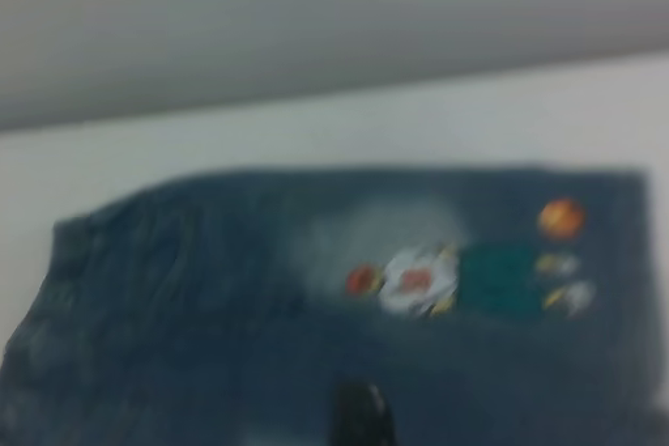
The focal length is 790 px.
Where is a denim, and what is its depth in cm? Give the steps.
Location: (182, 348)
Edge pixels: (5, 347), (659, 347)
Size in pixels = 659 - 5 = 654 px
True size: about 50.6 cm
Depth = focal length * true size / size in pixels = 790 * 50.6 / 654 = 61.1 cm
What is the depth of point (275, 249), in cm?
66.4
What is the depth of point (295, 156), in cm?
74.6
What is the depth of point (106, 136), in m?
0.89
